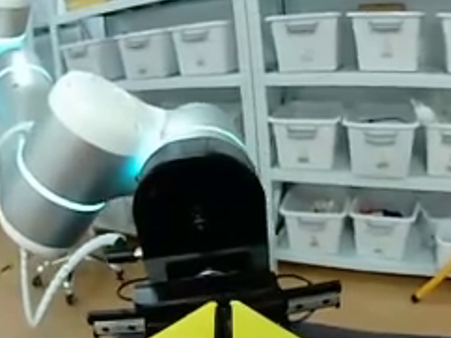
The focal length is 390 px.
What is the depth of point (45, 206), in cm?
31.6
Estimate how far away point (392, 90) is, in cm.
170.9
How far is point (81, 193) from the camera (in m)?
0.321
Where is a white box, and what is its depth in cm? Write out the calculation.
Pixel: (302, 36)
Opposite edges: (273, 43), (339, 41)
Size in pixels = √((339 − 273)² + (43 − 41)²) = 66 px
Actual size ≈ 26.0 cm
Distance from the camera = focal length × actual size / size in pixels = 390 × 26.0 / 66 = 153.6 cm
